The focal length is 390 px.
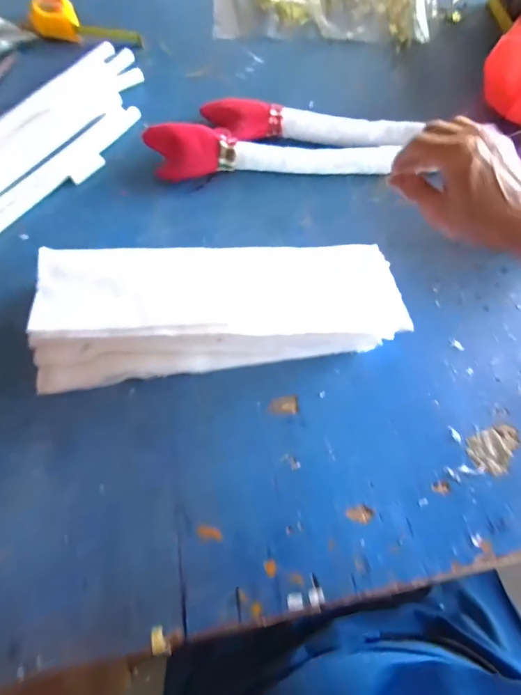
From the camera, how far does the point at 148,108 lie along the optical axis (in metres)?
0.541

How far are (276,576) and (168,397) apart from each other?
0.618 feet

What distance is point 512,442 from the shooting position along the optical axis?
0.391m

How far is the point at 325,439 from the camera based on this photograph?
386mm

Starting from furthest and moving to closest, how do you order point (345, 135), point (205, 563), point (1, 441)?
point (345, 135) → point (1, 441) → point (205, 563)

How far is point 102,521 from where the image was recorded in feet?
1.142

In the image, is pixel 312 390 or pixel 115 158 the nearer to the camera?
pixel 312 390

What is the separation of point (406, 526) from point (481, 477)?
0.090 meters

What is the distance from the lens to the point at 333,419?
0.394 meters

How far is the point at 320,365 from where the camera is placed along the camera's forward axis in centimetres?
41.1

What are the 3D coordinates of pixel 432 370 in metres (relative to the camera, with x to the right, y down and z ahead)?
(0.187, 0.025, 0.420)

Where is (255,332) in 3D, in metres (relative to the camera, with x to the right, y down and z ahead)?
(-0.004, -0.014, 0.365)

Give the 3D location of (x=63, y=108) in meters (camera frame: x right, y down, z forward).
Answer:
(-0.259, -0.313, 0.509)

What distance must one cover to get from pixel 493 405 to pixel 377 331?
0.150 metres

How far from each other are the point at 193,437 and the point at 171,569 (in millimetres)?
113

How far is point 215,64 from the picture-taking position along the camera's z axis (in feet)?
1.914

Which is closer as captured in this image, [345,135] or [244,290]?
[244,290]

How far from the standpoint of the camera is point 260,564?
338 mm

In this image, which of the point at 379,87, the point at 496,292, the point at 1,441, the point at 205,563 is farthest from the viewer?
the point at 379,87

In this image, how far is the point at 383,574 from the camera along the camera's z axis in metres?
0.341

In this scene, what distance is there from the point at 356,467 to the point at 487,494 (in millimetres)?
125

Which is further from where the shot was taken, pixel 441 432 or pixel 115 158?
pixel 115 158

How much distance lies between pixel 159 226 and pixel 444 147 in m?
0.320
